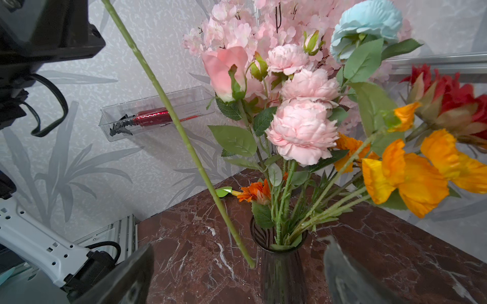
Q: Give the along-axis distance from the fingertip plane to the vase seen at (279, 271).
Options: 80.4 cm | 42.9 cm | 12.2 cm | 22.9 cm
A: 12.2 cm
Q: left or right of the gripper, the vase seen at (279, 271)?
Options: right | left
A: right
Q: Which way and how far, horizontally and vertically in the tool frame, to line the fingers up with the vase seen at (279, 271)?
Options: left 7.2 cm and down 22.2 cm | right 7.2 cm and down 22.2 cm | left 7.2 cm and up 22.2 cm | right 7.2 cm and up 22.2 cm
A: right 7.2 cm and down 22.2 cm
